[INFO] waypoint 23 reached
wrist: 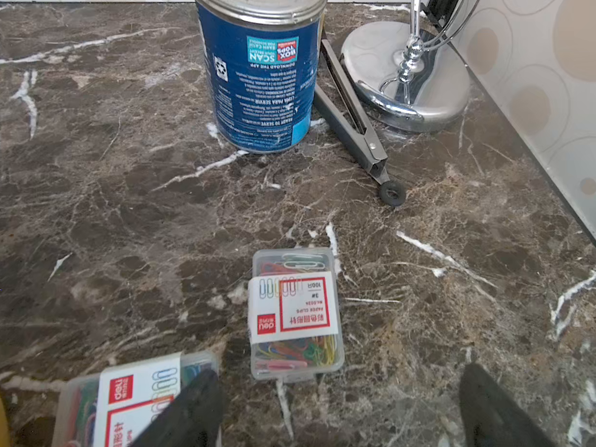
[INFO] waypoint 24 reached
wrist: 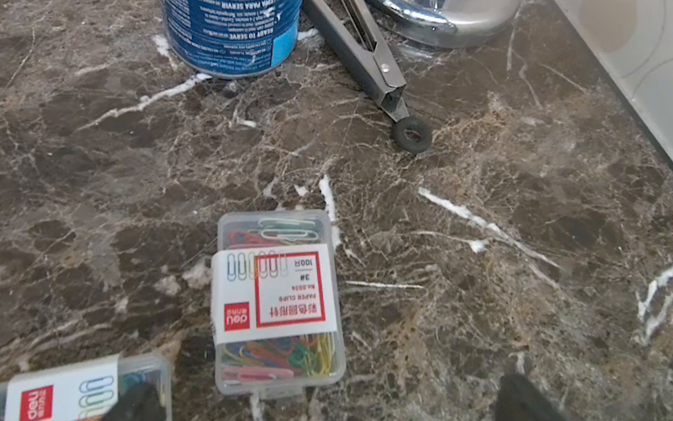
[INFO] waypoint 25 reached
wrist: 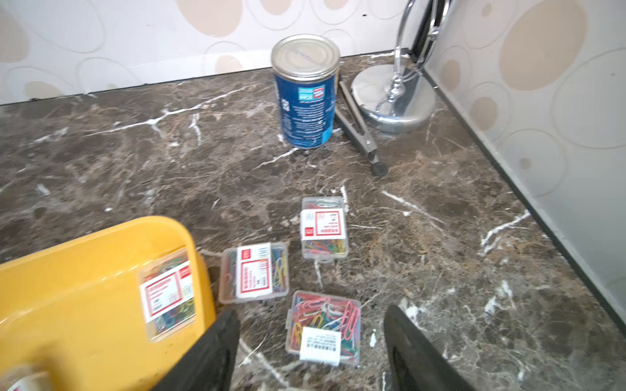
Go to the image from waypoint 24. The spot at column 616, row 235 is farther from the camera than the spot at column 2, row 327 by 8.1 cm.
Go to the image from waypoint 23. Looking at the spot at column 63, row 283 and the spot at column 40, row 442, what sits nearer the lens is the spot at column 40, row 442.
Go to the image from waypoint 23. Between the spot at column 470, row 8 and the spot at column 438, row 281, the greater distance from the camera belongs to the spot at column 470, row 8.
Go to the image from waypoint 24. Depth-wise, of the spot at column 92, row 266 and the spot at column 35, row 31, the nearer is the spot at column 92, row 266.
